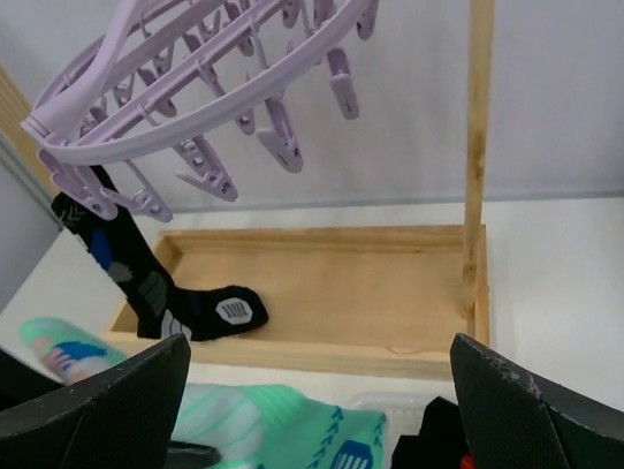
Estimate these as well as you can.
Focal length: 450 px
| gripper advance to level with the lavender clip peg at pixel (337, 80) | 272mm |
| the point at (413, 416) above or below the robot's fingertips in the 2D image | below |
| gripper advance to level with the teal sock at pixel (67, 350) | 43mm |
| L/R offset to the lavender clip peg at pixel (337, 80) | 12mm to the right |
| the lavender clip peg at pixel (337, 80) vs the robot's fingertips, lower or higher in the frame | higher |
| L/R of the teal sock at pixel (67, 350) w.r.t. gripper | left |
